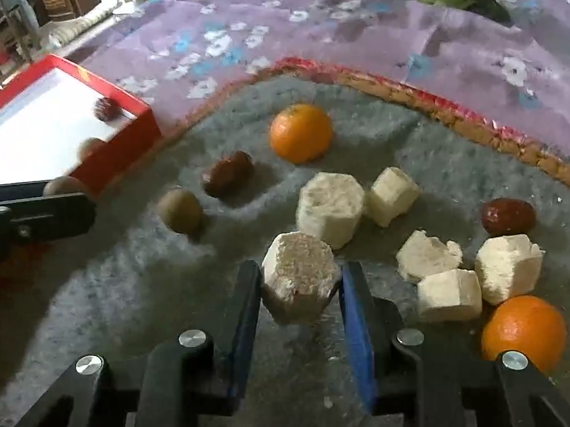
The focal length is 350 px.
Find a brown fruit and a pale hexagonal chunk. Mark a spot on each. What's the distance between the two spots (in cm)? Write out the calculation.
Brown fruit: pixel (504, 217), depth ≈ 13.7 cm
Pale hexagonal chunk: pixel (301, 272), depth ≈ 10.7 cm
Offset in the image plane ≈ 9.5 cm
Depth offset = 13.7 - 10.7 = 3.0 cm
Distance = √(offset in the image plane² + depth offset²) = √(9.5² + 3.0²) = 10.0 cm
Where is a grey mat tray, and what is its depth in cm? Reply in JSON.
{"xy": [113, 290], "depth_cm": 14.9}
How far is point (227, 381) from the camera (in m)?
0.067
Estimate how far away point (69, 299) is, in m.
0.145
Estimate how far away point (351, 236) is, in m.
0.152
